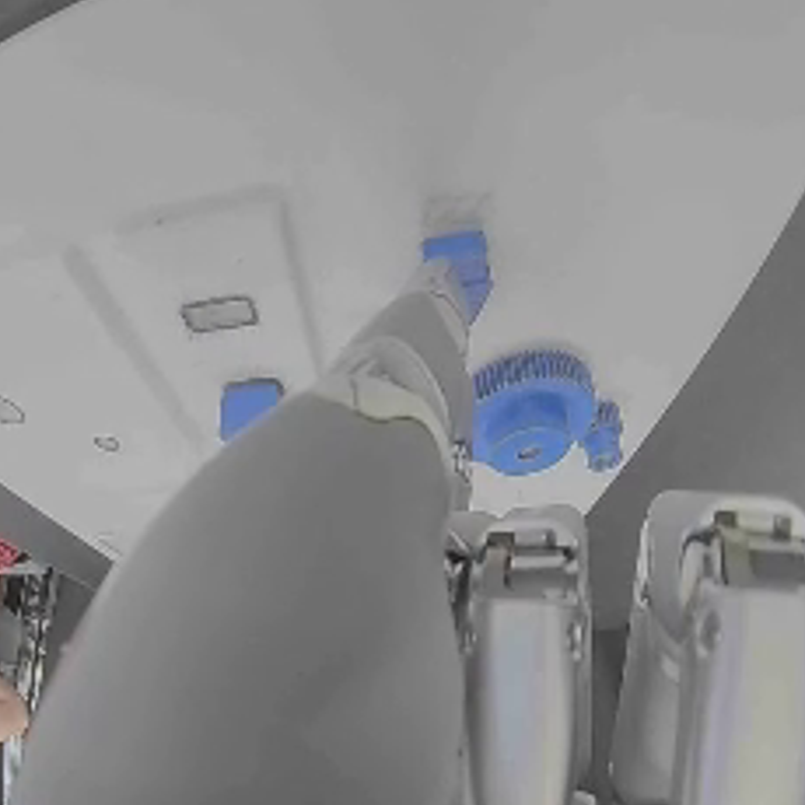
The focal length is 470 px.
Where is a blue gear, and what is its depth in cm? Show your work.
Position in the image: (533, 407)
Opposite edges: (533, 351), (533, 470)
Size in the image = 470 − 351 = 119 px
True size ≈ 4.6 cm
Depth = focal length × true size ÷ size in the image = 470 × 4.6 ÷ 119 = 18.2 cm
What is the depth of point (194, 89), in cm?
9.6
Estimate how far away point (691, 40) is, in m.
0.08
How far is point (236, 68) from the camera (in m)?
0.09
